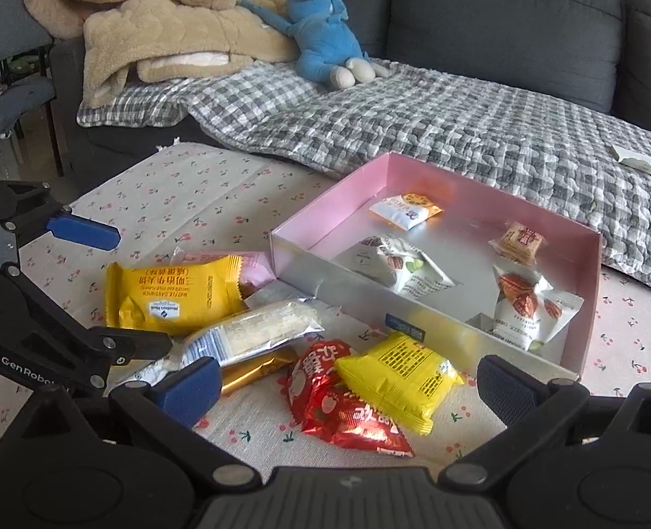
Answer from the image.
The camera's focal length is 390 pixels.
point 195,382 z distance from camera: 105 millimetres
point 402,520 depth value: 44 millimetres
distance from camera to point 647,67: 567 millimetres
